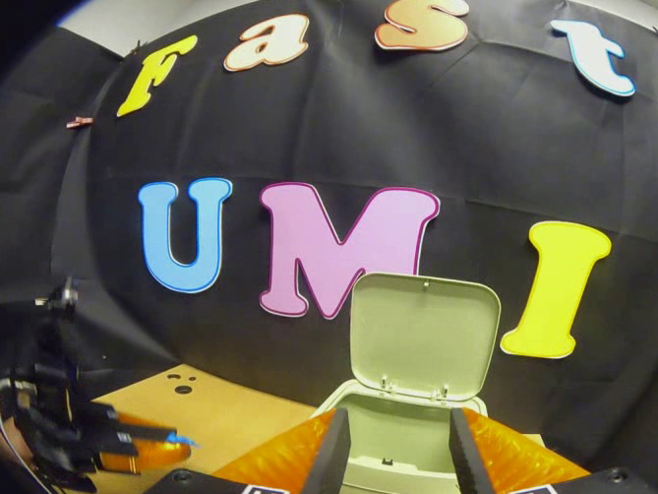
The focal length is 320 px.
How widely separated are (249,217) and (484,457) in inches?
24.80

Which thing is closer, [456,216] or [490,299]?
[490,299]

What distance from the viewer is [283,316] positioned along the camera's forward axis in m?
0.656

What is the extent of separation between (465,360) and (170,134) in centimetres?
82.3

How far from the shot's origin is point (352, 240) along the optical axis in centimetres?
57.1

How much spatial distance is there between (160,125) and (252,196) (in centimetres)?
36.8

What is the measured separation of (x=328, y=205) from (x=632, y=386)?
793mm

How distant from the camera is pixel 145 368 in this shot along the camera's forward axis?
883 millimetres

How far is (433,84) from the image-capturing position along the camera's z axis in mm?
498

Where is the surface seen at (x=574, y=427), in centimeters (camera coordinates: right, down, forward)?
(54.5, 47.2, 44.2)

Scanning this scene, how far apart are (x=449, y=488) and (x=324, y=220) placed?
1.674 feet

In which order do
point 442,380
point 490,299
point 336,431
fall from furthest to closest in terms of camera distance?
point 442,380 → point 490,299 → point 336,431

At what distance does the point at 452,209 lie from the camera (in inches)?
19.78

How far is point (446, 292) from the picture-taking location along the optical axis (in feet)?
1.161

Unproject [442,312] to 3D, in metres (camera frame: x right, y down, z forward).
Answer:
(0.137, 0.090, 0.359)

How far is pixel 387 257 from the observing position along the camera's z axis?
55.0cm

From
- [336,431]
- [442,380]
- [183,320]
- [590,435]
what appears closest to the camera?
[336,431]

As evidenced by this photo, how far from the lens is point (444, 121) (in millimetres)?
497

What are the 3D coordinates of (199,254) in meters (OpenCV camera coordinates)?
(-0.307, 0.012, 0.696)

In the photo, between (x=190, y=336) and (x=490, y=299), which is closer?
(x=490, y=299)

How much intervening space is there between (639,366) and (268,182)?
2.975 ft

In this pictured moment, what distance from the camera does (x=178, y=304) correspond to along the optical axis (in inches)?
30.36

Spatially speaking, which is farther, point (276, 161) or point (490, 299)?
point (276, 161)
